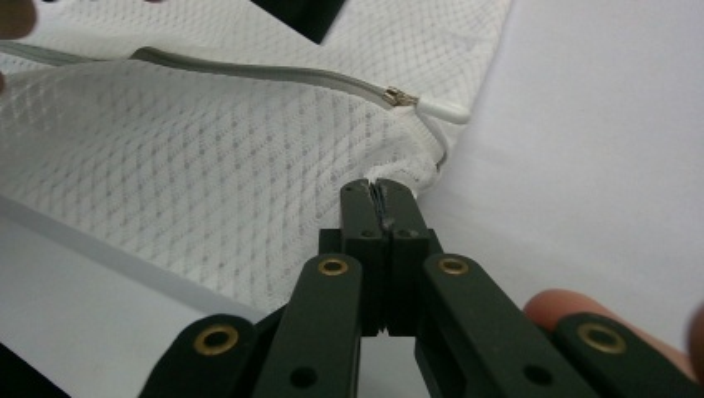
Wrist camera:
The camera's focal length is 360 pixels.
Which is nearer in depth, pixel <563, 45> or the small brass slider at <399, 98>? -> the small brass slider at <399, 98>
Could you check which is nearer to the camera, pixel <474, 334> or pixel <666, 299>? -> pixel <474, 334>
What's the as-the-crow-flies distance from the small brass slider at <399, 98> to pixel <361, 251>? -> 6.0 cm
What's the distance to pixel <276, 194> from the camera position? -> 12.7 cm
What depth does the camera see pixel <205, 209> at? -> 13.4 cm
